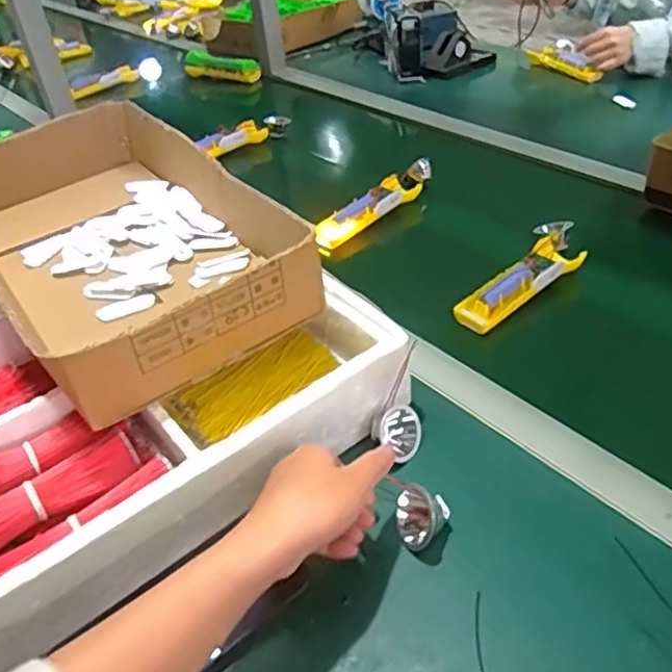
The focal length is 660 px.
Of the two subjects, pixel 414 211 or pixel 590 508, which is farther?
pixel 414 211

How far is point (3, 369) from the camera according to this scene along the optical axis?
0.630 meters

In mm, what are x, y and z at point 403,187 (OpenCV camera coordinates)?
(90, -198, 875)

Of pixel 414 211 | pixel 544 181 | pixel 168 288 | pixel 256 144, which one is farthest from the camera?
pixel 544 181

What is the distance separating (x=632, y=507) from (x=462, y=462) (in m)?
0.127

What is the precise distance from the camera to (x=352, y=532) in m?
0.451

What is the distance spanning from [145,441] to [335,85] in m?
0.923

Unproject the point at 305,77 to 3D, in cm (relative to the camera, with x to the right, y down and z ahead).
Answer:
(-6.1, -51.1, 128.6)

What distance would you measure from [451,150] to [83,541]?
1.246 meters

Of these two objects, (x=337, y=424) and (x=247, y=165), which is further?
(x=247, y=165)

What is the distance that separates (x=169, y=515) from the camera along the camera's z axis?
18.09 inches

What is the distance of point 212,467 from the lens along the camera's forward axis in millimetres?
467

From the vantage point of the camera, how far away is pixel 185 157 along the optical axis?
0.687 m

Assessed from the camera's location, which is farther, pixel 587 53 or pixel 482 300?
pixel 587 53

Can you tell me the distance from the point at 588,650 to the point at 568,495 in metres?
0.117

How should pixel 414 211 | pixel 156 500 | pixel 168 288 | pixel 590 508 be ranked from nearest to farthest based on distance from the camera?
pixel 156 500
pixel 590 508
pixel 168 288
pixel 414 211

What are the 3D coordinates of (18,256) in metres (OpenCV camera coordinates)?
(-0.319, -0.081, 0.674)

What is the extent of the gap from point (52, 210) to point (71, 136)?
9.1cm

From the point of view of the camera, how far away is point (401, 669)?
0.421 meters

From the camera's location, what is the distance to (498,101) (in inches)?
55.88

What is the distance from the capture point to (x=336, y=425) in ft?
1.727

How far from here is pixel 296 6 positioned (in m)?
1.428

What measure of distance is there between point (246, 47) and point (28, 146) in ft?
2.649
